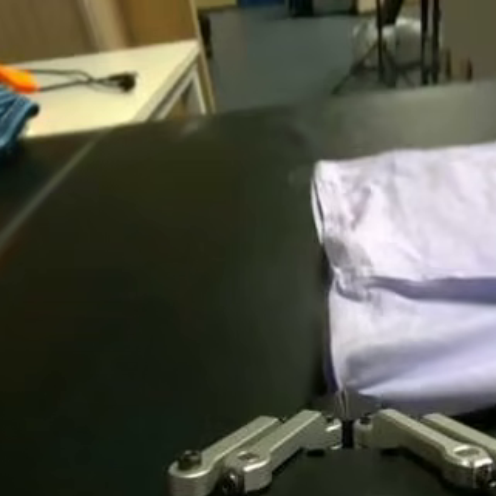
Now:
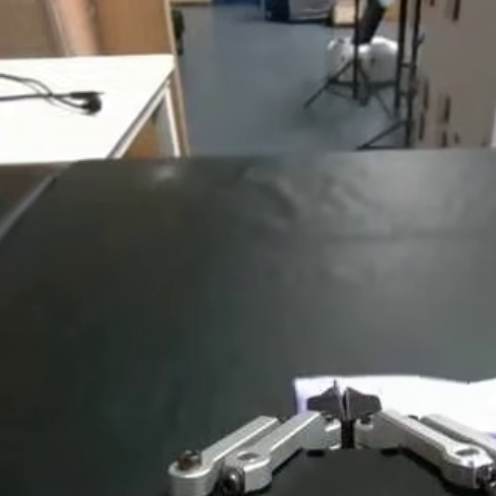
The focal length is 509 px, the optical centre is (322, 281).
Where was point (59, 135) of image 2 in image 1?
[99, 113]
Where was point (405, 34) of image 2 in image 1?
[427, 12]
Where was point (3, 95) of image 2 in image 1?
[46, 85]
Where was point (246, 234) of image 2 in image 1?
[267, 164]
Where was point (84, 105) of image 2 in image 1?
[120, 84]
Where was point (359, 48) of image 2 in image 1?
[382, 31]
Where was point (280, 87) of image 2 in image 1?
[307, 77]
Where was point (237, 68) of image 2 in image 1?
[264, 64]
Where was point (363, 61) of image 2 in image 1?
[388, 43]
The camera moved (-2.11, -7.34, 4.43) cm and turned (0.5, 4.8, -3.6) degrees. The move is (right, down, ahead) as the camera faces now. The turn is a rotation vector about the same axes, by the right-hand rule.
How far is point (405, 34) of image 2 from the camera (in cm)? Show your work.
Same point in image 1: (427, 12)
Lens distortion: small
Corrected for the turn = (427, 12) rotated by (-0.5, -4.8, 3.6) degrees = (399, 27)
Parallax in y = 27 − 34 = -7 px, too small to triangulate
Estimated depth ≈ 307.9 cm
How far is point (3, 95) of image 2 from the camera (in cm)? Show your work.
Same point in image 1: (46, 85)
Lens distortion: small
Corrected for the turn = (46, 85) rotated by (-0.5, -4.8, 3.6) degrees = (3, 61)
Parallax in y = 61 − 95 = -34 px
Pixels from centre = 61 − 281 = -220 px
Depth = (focal length × move down − pixels from centre × move ahead) / parallax = (509 × (-7.34) − (-220) × 4.43) / (-34) = (-3736.06 − (-974.6)) / (-34) = -2761.46 / (-34) = 81.2 cm
